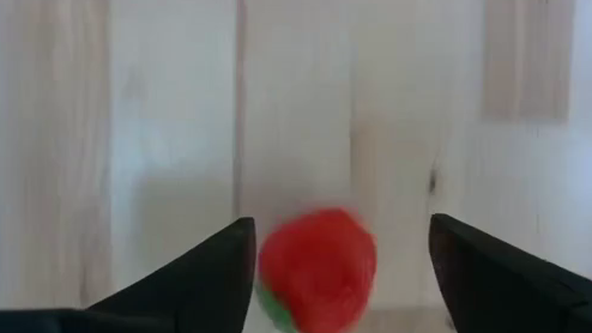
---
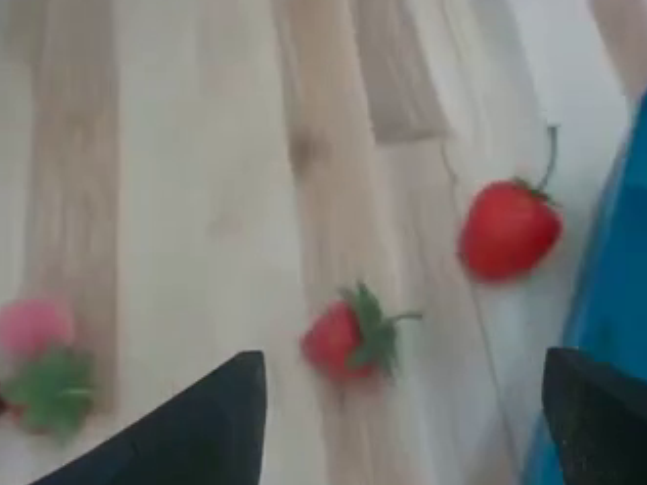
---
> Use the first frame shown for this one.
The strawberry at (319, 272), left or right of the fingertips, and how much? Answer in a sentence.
For the fingers to line up with the strawberry at (319, 272), the hand should shift 0.5cm to the left.
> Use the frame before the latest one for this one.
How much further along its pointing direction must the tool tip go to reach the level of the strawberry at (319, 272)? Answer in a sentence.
The axial distance from the jaws to the strawberry at (319, 272) is 1.3cm.
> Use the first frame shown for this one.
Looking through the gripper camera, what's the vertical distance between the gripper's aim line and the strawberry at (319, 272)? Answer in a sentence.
In the gripper's frame, the strawberry at (319, 272) sits relative to its pointing line, up or down, at 2.2cm down.
